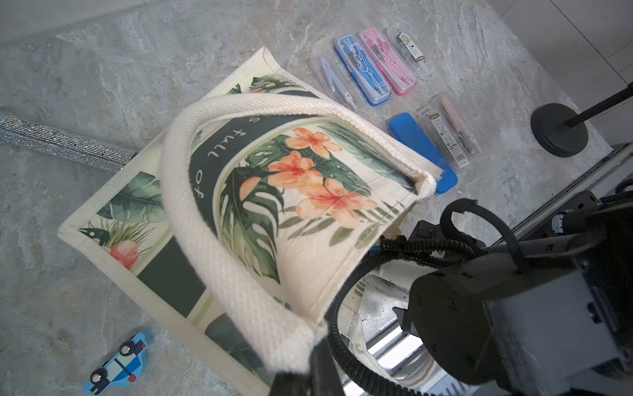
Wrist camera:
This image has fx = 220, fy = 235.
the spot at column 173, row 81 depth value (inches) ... 15.6
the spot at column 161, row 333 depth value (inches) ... 11.7
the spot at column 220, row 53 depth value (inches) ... 16.6
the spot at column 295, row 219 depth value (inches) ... 4.9
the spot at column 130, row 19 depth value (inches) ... 16.4
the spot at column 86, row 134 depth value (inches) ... 13.9
